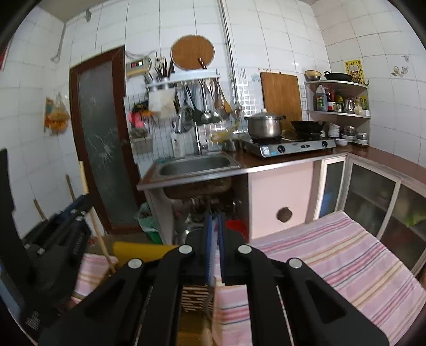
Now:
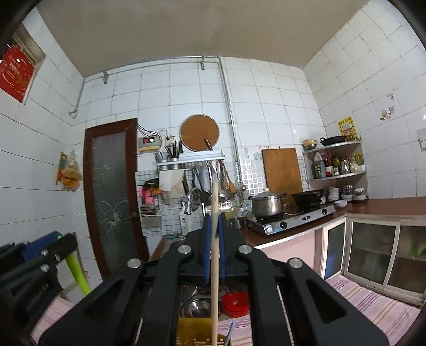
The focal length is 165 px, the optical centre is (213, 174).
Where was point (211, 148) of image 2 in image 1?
[205, 67]
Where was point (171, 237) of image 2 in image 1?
[163, 161]
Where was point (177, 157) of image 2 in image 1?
[168, 77]
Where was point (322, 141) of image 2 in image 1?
[326, 75]
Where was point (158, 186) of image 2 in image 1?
[148, 107]
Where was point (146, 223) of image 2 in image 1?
[137, 149]
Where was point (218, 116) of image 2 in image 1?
[213, 37]
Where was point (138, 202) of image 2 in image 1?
[128, 128]
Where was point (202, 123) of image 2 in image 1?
[195, 42]
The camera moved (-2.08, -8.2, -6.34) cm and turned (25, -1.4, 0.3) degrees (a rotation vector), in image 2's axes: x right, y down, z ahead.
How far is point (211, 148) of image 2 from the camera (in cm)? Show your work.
Match in image 1: (205, 67)
Lens distortion: too large to triangulate
Depth by eye ≈ 149.8 cm
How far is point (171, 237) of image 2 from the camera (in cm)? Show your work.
Match in image 1: (163, 161)
Lens distortion: too large to triangulate
Depth by eye ≈ 126.3 cm
